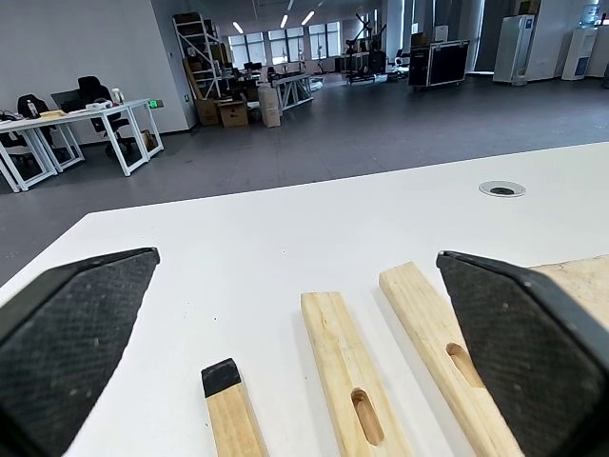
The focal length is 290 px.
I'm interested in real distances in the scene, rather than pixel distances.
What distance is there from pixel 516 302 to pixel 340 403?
14.3 cm

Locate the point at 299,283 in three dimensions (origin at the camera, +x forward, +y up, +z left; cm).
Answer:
(30.6, -4.3, 0.5)

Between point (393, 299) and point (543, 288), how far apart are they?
19.3 cm

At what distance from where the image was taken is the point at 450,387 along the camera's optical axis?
174 mm

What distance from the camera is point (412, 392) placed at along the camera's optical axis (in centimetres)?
19.5

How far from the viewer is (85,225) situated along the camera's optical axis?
0.486m

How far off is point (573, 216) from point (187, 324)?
45.6 centimetres

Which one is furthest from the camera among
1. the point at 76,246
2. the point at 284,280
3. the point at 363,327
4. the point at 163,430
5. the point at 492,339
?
the point at 76,246

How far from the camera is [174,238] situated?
418 mm

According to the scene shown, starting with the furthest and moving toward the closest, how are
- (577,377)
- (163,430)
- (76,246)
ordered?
1. (76,246)
2. (163,430)
3. (577,377)

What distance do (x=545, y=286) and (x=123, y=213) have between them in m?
0.587

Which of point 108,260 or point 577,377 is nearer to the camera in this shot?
point 577,377

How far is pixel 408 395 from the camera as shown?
0.637 feet

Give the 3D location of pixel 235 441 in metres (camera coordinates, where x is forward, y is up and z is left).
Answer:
(0.172, -0.118, 0.040)

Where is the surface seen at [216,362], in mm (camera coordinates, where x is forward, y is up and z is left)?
(233, -96, 70)

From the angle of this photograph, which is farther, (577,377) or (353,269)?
(353,269)

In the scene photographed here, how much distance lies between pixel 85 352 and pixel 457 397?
0.607 feet

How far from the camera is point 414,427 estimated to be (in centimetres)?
17.7

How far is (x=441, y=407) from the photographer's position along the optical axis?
0.185m

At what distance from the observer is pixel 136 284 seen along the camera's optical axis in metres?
0.083

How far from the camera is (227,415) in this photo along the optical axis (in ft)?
0.607

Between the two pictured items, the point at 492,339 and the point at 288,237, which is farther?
the point at 288,237

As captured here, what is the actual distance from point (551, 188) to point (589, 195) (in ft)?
0.140
